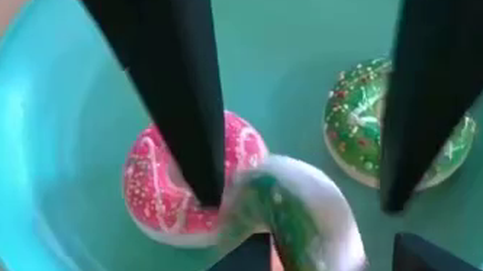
A graduated filter darkens the photo progressively toward its bottom edge. Which of the white-green donut seen at (x=295, y=254) or the green donut seen at (x=361, y=116) gets darkened more?
The white-green donut
A scanner reads this picture one horizontal line at a time, beginning with the top line. Which of the white-green donut seen at (x=295, y=254) or the green donut seen at (x=361, y=116) does it reach first?
The green donut
